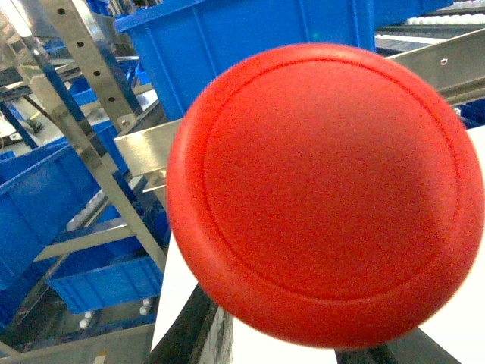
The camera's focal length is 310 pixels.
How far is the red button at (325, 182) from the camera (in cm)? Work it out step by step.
Actual span: about 6.5 cm
Opposite edges: (325, 44), (325, 346)
Apparent span = 346 - 44 = 302 px
Distance = focal length * actual span / apparent span = 310 * 6.5 / 302 = 6.7 cm
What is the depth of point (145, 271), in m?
1.028
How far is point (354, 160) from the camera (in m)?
0.062
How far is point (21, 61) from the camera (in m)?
0.503
